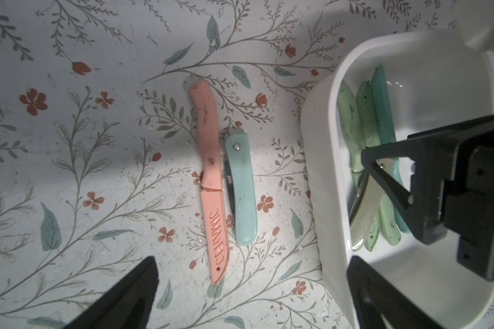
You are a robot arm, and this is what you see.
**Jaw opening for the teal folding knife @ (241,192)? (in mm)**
20 mm.

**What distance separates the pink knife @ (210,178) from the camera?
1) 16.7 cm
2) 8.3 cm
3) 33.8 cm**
1

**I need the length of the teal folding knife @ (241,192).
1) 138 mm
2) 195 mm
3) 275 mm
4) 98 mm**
4

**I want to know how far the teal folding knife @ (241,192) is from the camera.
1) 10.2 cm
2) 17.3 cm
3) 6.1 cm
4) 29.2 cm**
2

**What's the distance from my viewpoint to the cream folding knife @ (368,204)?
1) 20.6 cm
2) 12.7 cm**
1

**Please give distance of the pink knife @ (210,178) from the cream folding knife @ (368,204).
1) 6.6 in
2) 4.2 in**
1

